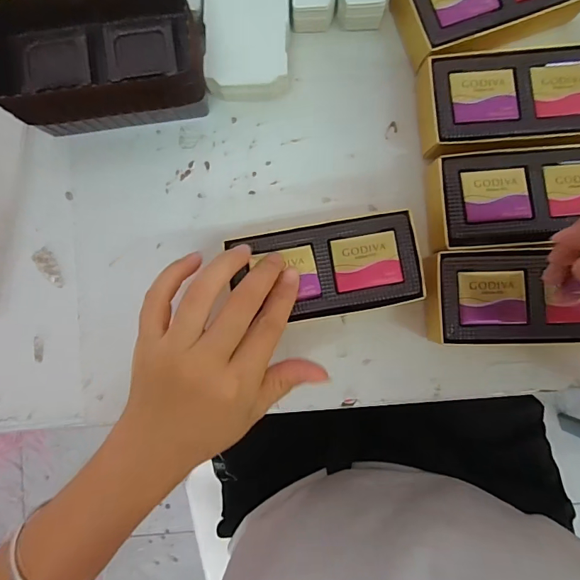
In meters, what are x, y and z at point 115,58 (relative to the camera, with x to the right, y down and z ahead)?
(-0.101, -0.134, 0.231)

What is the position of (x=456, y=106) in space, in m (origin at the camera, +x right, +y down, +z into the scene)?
(0.101, -0.112, 0.243)

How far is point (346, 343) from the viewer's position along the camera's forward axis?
0.909 ft

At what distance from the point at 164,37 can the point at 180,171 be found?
7.8 cm

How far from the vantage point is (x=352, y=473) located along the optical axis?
0.374 metres

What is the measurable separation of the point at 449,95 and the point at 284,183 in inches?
4.53

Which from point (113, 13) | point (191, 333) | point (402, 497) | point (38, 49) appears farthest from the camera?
point (402, 497)

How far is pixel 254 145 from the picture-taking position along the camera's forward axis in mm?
275

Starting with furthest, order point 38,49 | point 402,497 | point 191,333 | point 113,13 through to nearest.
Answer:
point 402,497 > point 113,13 > point 38,49 > point 191,333

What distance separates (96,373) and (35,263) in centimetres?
8.4

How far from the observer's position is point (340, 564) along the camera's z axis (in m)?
0.247

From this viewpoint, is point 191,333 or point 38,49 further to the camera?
point 38,49

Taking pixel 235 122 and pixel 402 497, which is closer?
pixel 235 122

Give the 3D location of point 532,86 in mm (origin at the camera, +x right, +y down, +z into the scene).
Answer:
(149, -125, 245)

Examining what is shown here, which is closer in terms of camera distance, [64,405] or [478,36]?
[478,36]

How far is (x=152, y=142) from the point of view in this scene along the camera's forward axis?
0.274 metres

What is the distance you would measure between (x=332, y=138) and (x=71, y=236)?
0.619 feet

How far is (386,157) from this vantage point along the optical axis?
273 mm

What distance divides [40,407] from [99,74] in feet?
0.701

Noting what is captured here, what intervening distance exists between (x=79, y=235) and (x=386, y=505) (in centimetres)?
29.2

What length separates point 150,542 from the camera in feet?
3.318

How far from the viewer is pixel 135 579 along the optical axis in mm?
993

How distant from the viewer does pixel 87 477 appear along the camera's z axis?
23.5 cm
